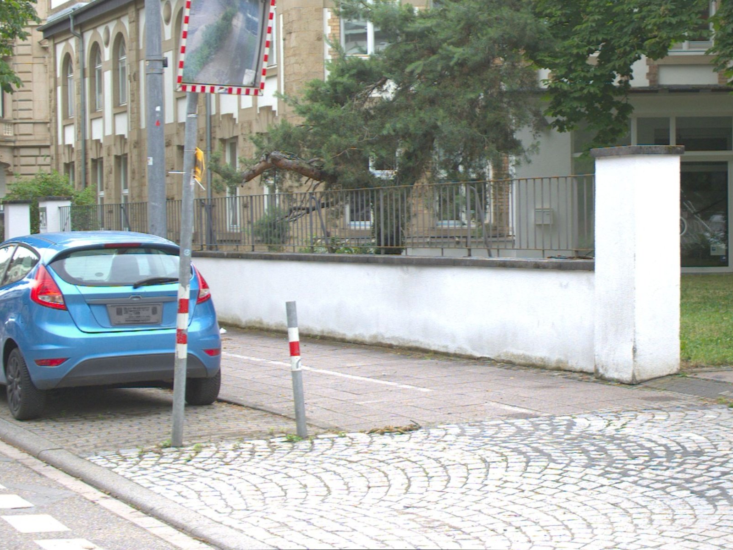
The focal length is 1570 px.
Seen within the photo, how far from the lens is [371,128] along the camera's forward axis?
88.6 feet

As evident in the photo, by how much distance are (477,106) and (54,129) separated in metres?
37.7

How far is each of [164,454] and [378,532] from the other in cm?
284

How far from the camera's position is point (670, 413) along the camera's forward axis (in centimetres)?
1144

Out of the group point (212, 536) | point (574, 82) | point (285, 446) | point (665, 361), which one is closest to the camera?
point (212, 536)

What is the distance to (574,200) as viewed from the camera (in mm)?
31775

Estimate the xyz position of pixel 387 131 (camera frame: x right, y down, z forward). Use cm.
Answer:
(37, -246, 2719)

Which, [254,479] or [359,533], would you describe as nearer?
[359,533]

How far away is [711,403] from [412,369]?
3.76m

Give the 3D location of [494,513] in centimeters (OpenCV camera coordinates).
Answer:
(68, 126, 837)

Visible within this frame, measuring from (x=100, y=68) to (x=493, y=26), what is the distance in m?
24.2

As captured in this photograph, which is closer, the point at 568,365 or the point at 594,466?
the point at 594,466

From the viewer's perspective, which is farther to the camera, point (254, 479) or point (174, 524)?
point (254, 479)

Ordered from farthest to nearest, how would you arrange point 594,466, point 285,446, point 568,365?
1. point 568,365
2. point 285,446
3. point 594,466

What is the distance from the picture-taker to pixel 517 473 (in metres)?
9.24

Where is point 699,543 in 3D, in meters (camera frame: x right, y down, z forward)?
(1.59, 1.27, 7.51)

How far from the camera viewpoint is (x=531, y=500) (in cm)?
865

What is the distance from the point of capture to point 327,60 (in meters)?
33.8

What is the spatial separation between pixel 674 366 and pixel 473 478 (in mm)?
4145

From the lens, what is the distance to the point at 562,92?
29.4 m

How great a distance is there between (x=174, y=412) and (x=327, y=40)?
867 inches

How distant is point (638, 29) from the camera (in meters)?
25.6

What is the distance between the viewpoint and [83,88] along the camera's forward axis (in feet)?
168
